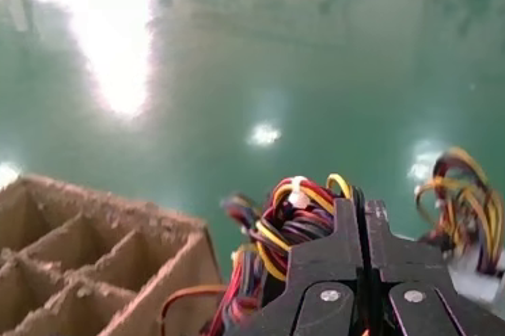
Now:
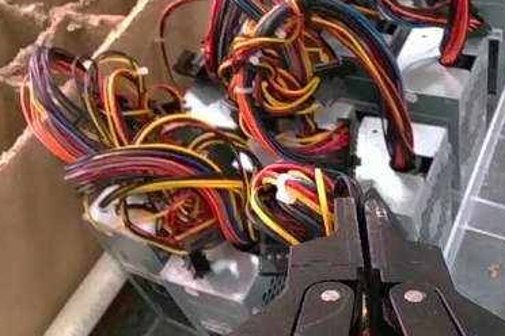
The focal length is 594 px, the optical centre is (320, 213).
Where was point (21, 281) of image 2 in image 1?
out of view
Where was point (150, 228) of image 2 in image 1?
out of view
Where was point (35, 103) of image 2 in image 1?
out of view
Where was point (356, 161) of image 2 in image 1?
out of view
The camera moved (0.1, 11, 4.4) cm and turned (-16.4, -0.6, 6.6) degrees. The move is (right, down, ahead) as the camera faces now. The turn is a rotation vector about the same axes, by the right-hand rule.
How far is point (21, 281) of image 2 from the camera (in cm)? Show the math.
Match in image 1: out of view, so can't triangulate
Depth: about 43.3 cm
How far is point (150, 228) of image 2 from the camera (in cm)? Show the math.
Match in image 1: out of view, so can't triangulate
Depth: about 38.6 cm
